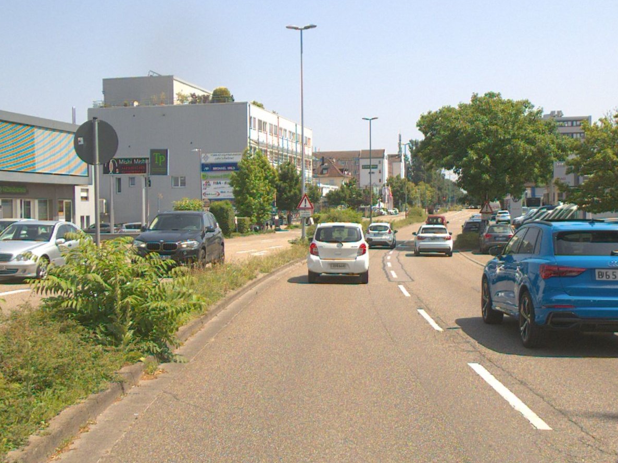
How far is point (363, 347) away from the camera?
10.5 m

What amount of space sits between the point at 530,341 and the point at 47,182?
44.6m

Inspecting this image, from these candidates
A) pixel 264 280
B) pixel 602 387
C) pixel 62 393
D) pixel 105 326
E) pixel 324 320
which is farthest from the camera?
pixel 264 280

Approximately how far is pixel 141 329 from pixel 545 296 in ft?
15.3

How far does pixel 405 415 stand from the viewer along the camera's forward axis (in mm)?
6755

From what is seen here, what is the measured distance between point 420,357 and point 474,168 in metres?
36.7

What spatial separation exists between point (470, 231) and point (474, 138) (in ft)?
44.3

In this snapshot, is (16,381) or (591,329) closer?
(16,381)

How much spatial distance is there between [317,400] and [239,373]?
1.36 metres

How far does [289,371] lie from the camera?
28.5 ft

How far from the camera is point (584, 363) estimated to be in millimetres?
9360

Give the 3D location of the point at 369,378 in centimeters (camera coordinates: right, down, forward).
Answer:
(60, 140, 837)

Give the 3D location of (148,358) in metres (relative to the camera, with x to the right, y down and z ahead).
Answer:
(-1.66, 1.25, 8.69)

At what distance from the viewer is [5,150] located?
4727 centimetres

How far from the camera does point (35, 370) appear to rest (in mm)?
5801

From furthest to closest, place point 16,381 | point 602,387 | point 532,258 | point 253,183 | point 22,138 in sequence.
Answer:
1. point 253,183
2. point 22,138
3. point 532,258
4. point 602,387
5. point 16,381

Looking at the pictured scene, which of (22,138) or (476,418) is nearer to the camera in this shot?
(476,418)

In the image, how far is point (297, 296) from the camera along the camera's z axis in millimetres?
17680

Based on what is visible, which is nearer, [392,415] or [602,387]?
[392,415]

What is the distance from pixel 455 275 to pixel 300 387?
16.9m

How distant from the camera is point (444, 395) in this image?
7532mm

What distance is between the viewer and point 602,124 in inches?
1199

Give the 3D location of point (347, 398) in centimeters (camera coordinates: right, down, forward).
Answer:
(34, 140, 741)
